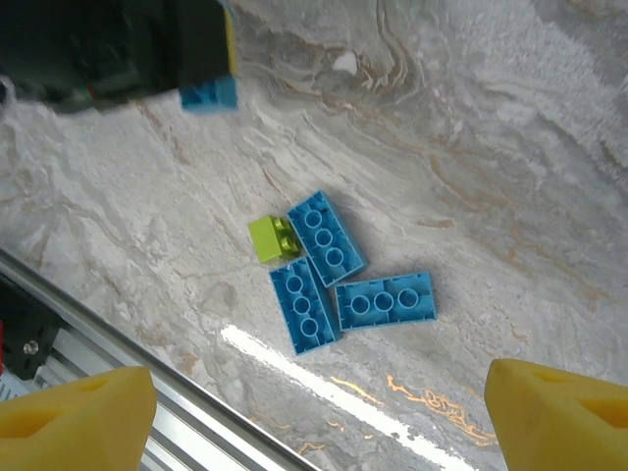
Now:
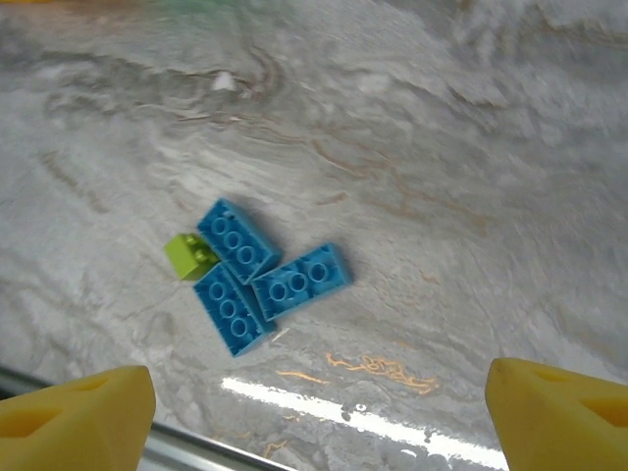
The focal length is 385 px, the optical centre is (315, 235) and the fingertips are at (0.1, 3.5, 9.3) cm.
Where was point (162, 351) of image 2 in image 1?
[216, 321]
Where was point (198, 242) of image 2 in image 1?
[285, 229]
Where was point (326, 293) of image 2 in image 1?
[411, 321]
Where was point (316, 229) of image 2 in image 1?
[410, 248]
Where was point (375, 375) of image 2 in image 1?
[434, 412]
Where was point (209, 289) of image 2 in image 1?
[286, 280]
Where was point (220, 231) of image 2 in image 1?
[312, 224]
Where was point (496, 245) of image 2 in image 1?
[603, 324]
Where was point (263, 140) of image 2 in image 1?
[375, 139]
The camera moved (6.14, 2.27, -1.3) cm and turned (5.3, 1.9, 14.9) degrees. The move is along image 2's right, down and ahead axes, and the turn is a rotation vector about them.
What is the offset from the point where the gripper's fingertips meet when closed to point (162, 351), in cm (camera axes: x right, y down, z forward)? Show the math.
Match in image 1: (216, 321)
Lens distortion: small
With the camera's turn undone = (216, 321) rotated by (-5.3, -1.9, -14.9) degrees = (231, 385)
Parallax in x = 231 - 162 = 69 px
Pixels from centre = 231 - 315 = -84 px
Depth = (focal length * move right - pixels from centre * move ahead) / parallax = (385 * 6.14 - (-84) * (-1.3)) / 69 = (2363.9 - 109.2) / 69 = 2254.7 / 69 = 32.7 cm
Right of the camera ~ -13.1 cm
Down from the camera ~ 9.9 cm
Offset = (right, down, depth) - fingertips = (-13.1, 9.9, 32.7) - (0.1, 3.5, 9.3) = (-13.2, 6.4, 23.4) cm
Between the fingers? no
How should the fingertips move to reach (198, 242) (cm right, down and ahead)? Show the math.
Match in image 1: (285, 229)
Lens distortion: small
With the camera's turn undone = (285, 229) rotated by (-5.3, -1.9, -14.9) degrees = (276, 274)
Parallax in x = 276 - 198 = 78 px
Pixels from centre = 276 - 315 = -39 px
Depth = (focal length * move right - pixels from centre * move ahead) / parallax = (385 * 6.14 - (-39) * (-1.3)) / 78 = (2363.9 - 50.7) / 78 = 2313.2 / 78 = 29.7 cm
Right of the camera = (x - centre x) * depth / focal length = (198 - 315) * 29.7 / 385 = -9.0 cm
Down from the camera = (y - centre y) * depth / focal length = (242 - 235) * 29.7 / 385 = 0.5 cm
Offset = (right, down, depth) - fingertips = (-9.0, 0.5, 29.7) - (0.1, 3.5, 9.3) = (-9.1, -3.0, 20.4) cm
Between the fingers? no
